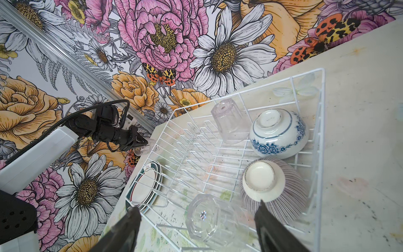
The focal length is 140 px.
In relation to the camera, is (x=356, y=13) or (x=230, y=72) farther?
(x=230, y=72)

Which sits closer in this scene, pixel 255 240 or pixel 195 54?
pixel 255 240

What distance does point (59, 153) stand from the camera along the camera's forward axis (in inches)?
16.06

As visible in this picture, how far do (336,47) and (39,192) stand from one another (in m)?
1.095

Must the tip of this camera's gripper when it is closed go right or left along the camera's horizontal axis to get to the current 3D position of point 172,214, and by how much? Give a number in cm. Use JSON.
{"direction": "left", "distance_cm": 7.6}

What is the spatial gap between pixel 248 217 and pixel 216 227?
112mm

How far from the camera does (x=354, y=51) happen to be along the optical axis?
1.122ft

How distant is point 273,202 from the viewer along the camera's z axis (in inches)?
8.56

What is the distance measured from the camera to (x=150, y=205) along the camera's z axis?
1.591 ft

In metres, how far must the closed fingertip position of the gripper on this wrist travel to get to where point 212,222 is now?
0.142

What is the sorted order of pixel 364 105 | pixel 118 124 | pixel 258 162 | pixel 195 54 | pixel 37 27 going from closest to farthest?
pixel 258 162, pixel 364 105, pixel 195 54, pixel 118 124, pixel 37 27

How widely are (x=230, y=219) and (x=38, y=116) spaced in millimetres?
825

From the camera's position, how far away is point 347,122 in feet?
0.889

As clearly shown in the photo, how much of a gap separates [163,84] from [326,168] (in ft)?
2.115

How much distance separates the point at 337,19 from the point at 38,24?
106.8 cm

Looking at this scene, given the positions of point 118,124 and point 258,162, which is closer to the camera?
point 258,162

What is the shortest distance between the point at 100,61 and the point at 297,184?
862 millimetres

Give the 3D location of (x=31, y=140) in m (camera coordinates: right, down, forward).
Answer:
(-0.660, 0.021, 0.560)

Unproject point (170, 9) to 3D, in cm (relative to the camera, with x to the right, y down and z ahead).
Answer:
(-8.5, -36.4, 44.1)

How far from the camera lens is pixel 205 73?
575 millimetres

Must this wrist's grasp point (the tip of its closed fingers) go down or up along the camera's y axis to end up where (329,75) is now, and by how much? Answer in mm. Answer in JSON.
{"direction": "up", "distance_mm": 184}

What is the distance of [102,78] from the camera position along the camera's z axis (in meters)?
0.754

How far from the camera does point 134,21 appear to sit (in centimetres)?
49.5

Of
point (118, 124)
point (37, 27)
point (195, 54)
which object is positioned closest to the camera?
point (195, 54)

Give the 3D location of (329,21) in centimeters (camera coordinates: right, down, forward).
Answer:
(34.2, -27.4, 36.6)

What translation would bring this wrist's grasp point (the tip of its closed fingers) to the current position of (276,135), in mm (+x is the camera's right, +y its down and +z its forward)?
(153, -48, 176)

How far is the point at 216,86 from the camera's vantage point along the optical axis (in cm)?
60.4
